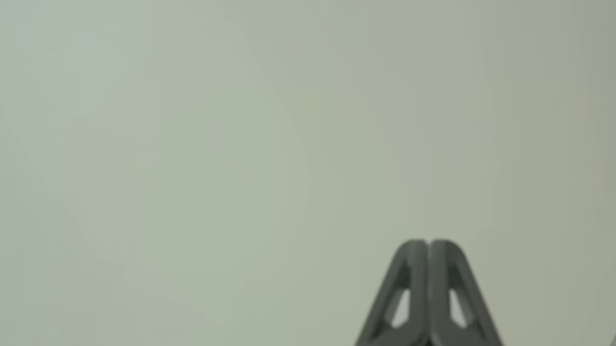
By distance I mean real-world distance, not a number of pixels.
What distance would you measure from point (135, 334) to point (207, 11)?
470mm

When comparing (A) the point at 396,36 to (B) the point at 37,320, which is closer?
(A) the point at 396,36

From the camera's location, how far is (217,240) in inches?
29.61

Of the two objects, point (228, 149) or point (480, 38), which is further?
point (228, 149)

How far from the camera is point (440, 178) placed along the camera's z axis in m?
0.67

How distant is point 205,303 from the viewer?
2.607ft

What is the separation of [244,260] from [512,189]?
37.0 centimetres

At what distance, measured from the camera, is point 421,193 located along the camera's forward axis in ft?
2.25

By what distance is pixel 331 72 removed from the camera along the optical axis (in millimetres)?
645

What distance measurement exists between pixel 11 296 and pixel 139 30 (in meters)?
0.43

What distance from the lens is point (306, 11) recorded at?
62.5cm

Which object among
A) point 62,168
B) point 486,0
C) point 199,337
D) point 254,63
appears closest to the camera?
point 486,0

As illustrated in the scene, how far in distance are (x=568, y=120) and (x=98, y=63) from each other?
1.789 ft

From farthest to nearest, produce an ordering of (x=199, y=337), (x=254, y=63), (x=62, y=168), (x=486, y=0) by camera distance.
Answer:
(x=199, y=337) > (x=62, y=168) > (x=254, y=63) > (x=486, y=0)

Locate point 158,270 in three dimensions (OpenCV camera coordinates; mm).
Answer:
(-197, 134, 782)

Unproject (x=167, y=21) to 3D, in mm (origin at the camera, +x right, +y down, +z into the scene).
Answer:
(-147, -161, 651)

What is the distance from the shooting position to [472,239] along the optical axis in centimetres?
69.7

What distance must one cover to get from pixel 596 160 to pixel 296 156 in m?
0.38

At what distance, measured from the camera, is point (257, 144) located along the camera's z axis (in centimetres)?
69.2

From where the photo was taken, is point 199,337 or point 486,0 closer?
point 486,0

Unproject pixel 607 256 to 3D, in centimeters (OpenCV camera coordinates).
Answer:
(41.0, 11.3, 68.1)

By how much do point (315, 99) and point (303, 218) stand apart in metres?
0.16

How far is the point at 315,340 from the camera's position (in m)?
0.80
